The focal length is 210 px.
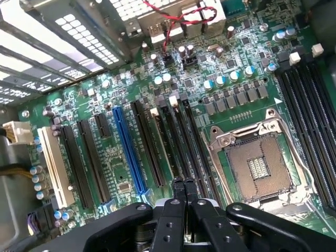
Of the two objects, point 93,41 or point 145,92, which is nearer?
point 93,41

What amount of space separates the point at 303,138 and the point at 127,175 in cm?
17.5

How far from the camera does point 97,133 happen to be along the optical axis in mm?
220

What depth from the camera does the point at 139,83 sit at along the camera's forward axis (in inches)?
8.52

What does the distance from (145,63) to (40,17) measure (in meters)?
0.109

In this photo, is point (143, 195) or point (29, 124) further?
point (29, 124)

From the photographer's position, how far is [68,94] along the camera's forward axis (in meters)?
0.226

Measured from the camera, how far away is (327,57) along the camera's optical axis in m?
0.191

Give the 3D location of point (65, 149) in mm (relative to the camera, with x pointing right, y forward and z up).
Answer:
(-105, 212, -22)

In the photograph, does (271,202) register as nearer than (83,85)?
Yes

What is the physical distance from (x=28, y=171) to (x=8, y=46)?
139 millimetres

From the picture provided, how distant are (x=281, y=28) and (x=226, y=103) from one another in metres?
0.090

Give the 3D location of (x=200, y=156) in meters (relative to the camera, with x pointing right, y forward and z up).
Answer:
(0.032, 0.201, -0.028)

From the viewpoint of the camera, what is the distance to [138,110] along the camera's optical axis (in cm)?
20.5

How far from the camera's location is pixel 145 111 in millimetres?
214

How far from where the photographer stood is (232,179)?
0.657ft

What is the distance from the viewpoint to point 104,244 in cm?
8.3
